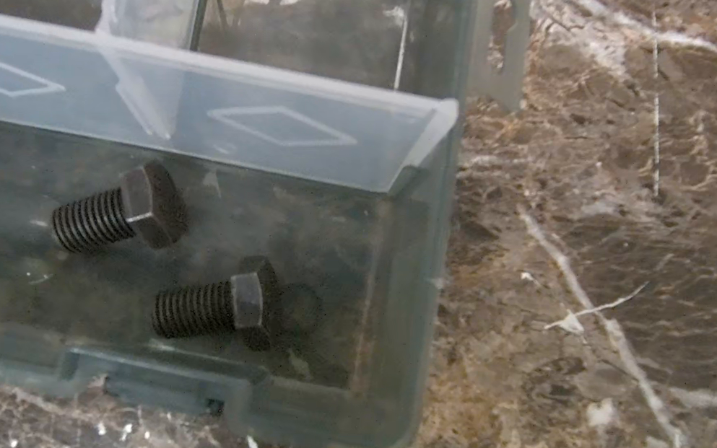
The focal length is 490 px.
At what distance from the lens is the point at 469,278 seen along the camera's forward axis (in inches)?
6.13

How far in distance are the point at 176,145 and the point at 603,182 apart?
0.435 ft

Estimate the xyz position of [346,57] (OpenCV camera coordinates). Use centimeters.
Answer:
(-0.5, -4.9, 16.4)

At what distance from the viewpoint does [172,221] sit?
13.1 cm

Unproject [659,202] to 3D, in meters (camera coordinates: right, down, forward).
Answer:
(0.093, -0.005, 0.169)

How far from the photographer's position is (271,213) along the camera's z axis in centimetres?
15.0

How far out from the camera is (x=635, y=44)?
0.180 metres

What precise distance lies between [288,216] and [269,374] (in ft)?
0.150

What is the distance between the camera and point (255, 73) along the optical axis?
9.7cm

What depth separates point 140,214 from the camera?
12.2cm

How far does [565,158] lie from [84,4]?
161 millimetres

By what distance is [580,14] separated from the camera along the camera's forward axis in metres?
0.180

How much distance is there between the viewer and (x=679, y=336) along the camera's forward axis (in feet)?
0.527

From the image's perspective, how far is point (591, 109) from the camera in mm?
173

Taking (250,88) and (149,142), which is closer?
(250,88)

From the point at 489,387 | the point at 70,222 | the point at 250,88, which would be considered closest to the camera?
the point at 250,88

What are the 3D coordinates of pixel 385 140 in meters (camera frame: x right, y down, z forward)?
(0.005, -0.017, 0.114)

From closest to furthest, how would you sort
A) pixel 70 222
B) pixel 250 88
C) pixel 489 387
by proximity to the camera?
pixel 250 88 < pixel 70 222 < pixel 489 387

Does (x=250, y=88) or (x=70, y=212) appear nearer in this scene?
(x=250, y=88)

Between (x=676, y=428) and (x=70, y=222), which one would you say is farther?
(x=676, y=428)

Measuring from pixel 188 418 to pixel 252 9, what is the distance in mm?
123

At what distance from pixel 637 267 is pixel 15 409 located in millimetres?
194

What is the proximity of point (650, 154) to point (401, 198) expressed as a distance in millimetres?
88
